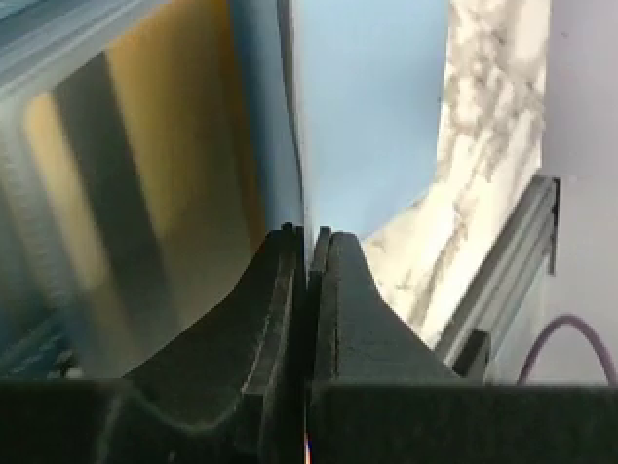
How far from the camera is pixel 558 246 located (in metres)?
0.654

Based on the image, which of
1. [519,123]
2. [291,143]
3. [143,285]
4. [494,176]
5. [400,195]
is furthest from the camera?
[519,123]

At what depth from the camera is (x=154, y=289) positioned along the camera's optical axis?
14.0 centimetres

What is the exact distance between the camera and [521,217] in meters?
0.565

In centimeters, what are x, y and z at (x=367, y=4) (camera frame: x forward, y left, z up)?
(16.6, -1.3, 5.0)

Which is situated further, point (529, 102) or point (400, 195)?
point (529, 102)

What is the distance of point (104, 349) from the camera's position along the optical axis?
0.130 m

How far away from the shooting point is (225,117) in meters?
0.149

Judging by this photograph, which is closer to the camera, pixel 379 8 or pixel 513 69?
pixel 379 8

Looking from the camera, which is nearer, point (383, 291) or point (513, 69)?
point (383, 291)

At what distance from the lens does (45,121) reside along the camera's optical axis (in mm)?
107

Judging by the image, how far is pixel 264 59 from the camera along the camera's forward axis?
0.148m

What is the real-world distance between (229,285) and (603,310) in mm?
571

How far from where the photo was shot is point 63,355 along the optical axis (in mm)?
123

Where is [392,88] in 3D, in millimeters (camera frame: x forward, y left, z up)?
(188, -21, 36)

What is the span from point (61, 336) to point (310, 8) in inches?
3.01

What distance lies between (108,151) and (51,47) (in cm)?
1.8

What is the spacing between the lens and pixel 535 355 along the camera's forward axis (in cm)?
68.8

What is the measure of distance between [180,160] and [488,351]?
37.6 centimetres

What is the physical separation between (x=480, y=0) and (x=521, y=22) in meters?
0.101

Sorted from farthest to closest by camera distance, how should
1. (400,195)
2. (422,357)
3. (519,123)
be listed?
(519,123) → (400,195) → (422,357)

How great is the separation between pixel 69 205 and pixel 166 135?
24mm

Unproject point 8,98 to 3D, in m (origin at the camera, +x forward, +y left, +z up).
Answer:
(0.101, 0.039, 0.018)
